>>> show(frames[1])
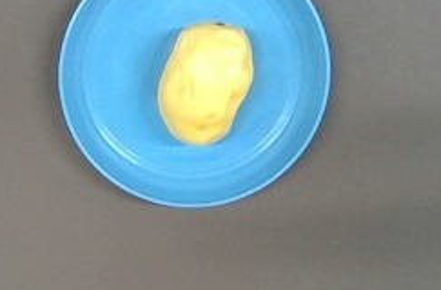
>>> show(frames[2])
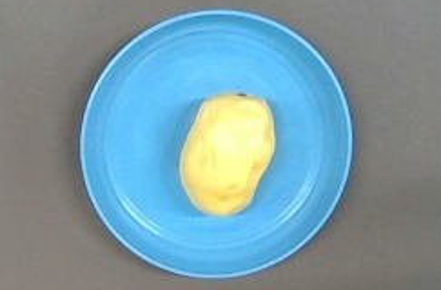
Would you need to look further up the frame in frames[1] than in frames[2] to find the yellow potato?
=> yes
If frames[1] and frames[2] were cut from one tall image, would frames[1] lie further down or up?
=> down
